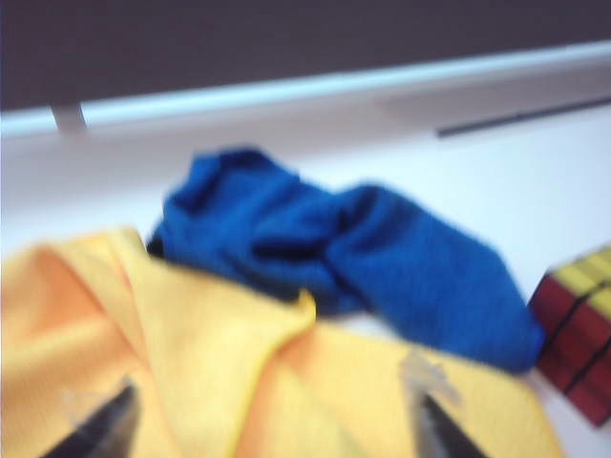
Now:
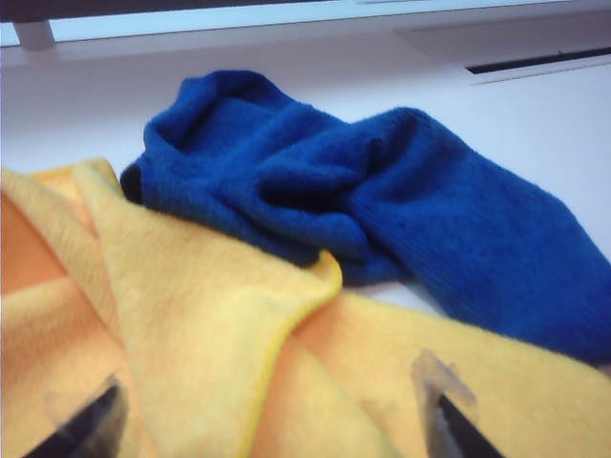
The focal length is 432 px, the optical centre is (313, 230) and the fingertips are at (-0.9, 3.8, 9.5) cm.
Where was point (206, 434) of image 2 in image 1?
[209, 426]
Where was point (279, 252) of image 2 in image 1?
[267, 295]
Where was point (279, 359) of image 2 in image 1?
[265, 373]
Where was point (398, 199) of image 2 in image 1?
[362, 252]
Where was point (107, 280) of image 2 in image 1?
[137, 318]
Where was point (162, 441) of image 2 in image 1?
[179, 433]
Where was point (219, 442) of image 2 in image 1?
[218, 431]
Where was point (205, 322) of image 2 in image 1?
[210, 347]
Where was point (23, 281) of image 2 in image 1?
[69, 318]
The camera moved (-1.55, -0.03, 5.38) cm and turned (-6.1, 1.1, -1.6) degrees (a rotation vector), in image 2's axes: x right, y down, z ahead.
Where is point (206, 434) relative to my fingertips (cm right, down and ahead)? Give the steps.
Same point in image 1: (209, 426)
Lens distortion: small
With the camera's turn undone = (209, 426) rotated by (6.1, -1.1, 1.6) degrees = (200, 371)
Disparity in y = 371 − 434 = -63 px
Pixels from centre = 371 − 230 = 141 px
Depth = (focal length × move down − pixels from centre × move ahead) ÷ disparity = (432 × (-0.03) − 141 × 5.38) ÷ (-63) = (-12.96 − 758.58) ÷ (-63) = -771.54 ÷ (-63) = 12.2 cm
Right of the camera = (x − centre x) × depth ÷ focal length = (206 − 313) × 12.2 ÷ 432 = -3.0 cm
Down from the camera = (y − centre y) × depth ÷ focal length = (434 − 230) × 12.2 ÷ 432 = 5.8 cm
Offset = (right, down, depth) − fingertips = (-3.0, 5.8, 12.2) − (-0.9, 3.8, 9.5) = (-2.1, 2.0, 2.7) cm
Between the fingers? no
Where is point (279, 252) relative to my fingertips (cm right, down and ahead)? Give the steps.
Same point in image 1: (267, 295)
Lens distortion: small
With the camera's turn undone = (267, 295) rotated by (6.1, -1.1, 1.6) degrees = (258, 247)
Disparity in x = 258 − 279 = -21 px
Pixels from centre = 258 − 313 = -55 px
Depth = (focal length × move right − pixels from centre × move ahead) ÷ disparity = (432 × (-1.55) − (-55) × 5.38) ÷ (-21) = (-669.6 − (-295.9)) ÷ (-21) = -373.7 ÷ (-21) = 17.8 cm
Right of the camera = (x − centre x) × depth ÷ focal length = (279 − 313) × 17.8 ÷ 432 = -1.4 cm
Down from the camera = (y − centre y) × depth ÷ focal length = (252 − 230) × 17.8 ÷ 432 = 0.9 cm
Offset = (right, down, depth) − fingertips = (-1.4, 0.9, 17.8) − (-0.9, 3.8, 9.5) = (-0.5, -2.9, 8.3) cm
Between the fingers? no
